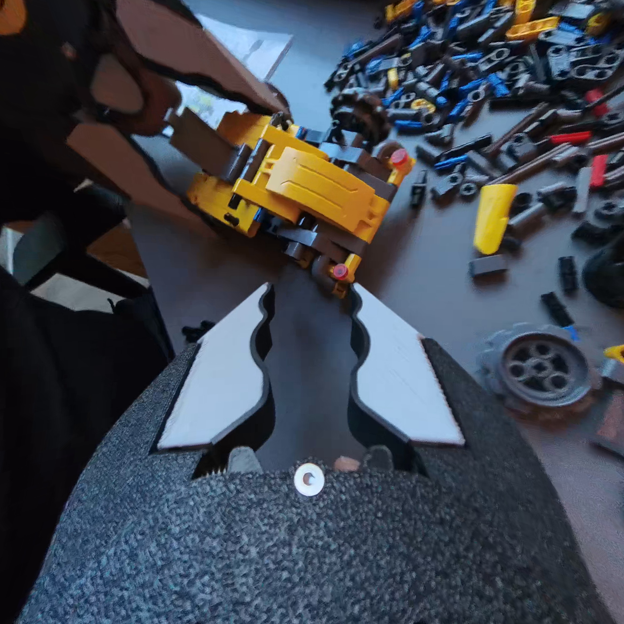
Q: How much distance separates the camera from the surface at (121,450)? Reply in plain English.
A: Somewhere near 0.060 m.
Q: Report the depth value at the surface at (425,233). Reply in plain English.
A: Estimated at 0.152 m.
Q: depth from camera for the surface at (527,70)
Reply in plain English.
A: Approximately 0.148 m.
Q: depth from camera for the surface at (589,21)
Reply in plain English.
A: About 0.135 m.
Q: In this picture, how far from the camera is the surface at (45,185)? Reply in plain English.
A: 0.273 m.
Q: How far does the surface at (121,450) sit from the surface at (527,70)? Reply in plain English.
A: Just about 0.251 m.
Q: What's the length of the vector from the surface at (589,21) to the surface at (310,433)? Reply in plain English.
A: 0.264 m or so.
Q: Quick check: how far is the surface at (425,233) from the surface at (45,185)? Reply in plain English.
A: 0.375 m or so.
